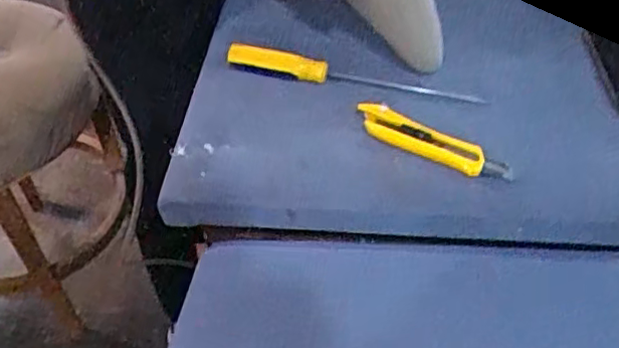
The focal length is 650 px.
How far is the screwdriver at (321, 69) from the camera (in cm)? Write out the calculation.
Edges: (230, 43), (477, 102)
Real size parallel to the image plane ≈ 26.7 cm
Size in pixels = sqrt((477 - 230)^2 + (102 - 43)^2) = 254 px
Depth = focal length * real size / size in pixels = 650 * 26.7 / 254 = 68.3 cm
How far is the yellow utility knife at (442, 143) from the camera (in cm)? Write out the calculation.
Edges: (356, 109), (513, 178)
Real size parallel to the image plane ≈ 16.1 cm
Size in pixels = sqrt((513 - 356)^2 + (178 - 109)^2) = 171 px
Depth = focal length * real size / size in pixels = 650 * 16.1 / 171 = 61.2 cm
